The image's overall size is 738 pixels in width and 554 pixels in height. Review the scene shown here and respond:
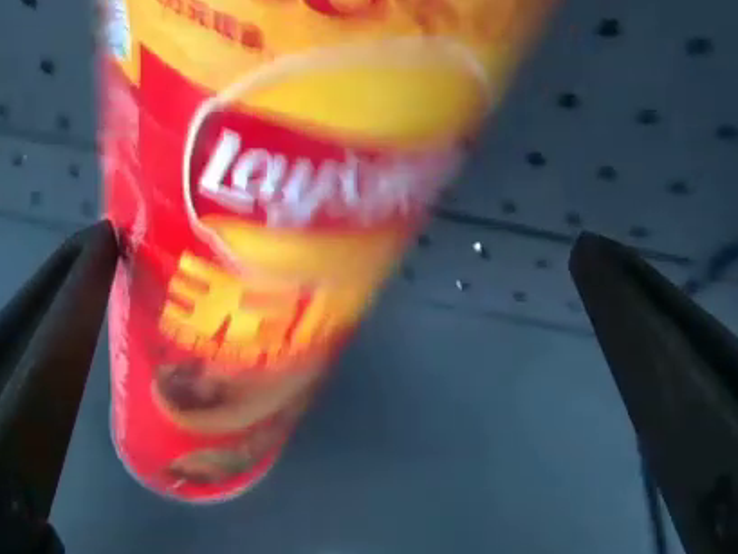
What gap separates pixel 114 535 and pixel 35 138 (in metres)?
0.16

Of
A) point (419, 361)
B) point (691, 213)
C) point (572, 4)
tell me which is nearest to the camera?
point (572, 4)

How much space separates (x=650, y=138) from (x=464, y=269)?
0.290ft

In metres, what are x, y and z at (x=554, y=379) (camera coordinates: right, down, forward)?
(0.087, 0.048, 0.289)

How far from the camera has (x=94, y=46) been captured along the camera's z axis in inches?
7.64

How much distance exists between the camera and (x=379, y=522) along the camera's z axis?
237mm

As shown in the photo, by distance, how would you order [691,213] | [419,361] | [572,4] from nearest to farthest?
[572,4], [691,213], [419,361]

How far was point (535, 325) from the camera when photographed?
0.927ft

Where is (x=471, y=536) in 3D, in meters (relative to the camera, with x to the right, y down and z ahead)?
(0.040, 0.102, 0.239)

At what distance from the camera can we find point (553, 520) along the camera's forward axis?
247 mm

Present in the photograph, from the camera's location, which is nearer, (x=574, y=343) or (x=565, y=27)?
(x=565, y=27)

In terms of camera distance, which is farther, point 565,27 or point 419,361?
point 419,361

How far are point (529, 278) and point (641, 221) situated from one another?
1.94 inches

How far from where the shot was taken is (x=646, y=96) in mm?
191

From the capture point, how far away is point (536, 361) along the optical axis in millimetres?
293

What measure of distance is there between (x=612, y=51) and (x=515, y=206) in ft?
0.22

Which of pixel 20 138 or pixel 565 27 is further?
pixel 20 138

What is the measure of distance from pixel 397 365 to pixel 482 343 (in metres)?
0.04

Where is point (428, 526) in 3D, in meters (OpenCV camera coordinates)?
(0.023, 0.099, 0.239)

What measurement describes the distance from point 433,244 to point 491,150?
0.05 meters

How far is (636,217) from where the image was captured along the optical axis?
229 mm

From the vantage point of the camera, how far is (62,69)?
0.668 ft

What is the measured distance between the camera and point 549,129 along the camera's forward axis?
20.3 centimetres
